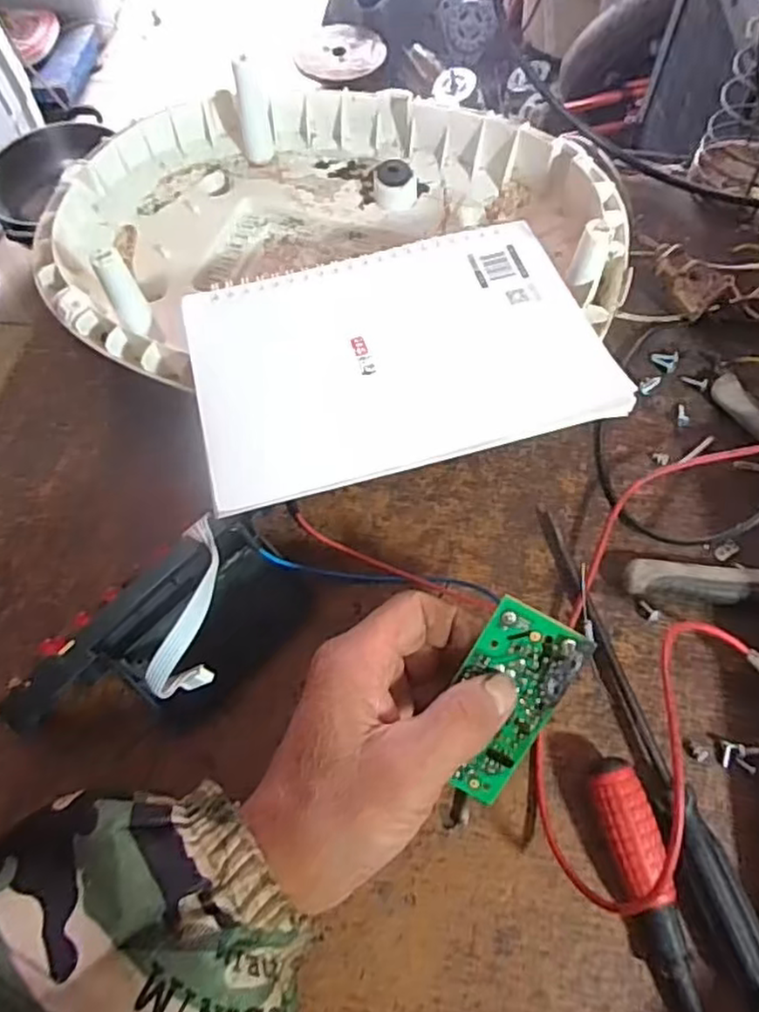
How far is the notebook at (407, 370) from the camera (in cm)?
34.7
